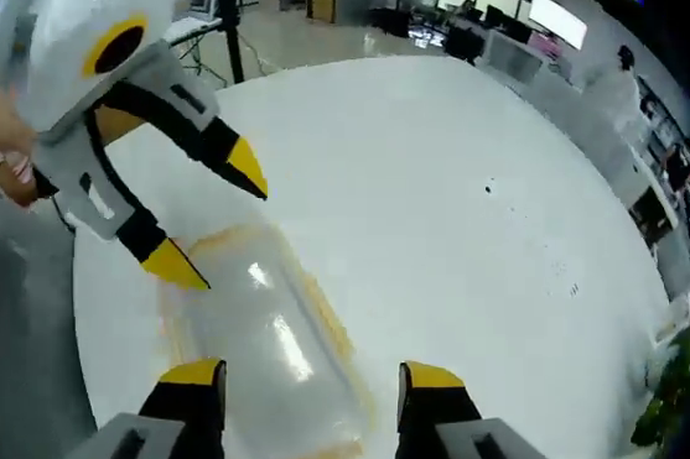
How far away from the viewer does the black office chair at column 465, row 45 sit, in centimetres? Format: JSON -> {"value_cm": 240}
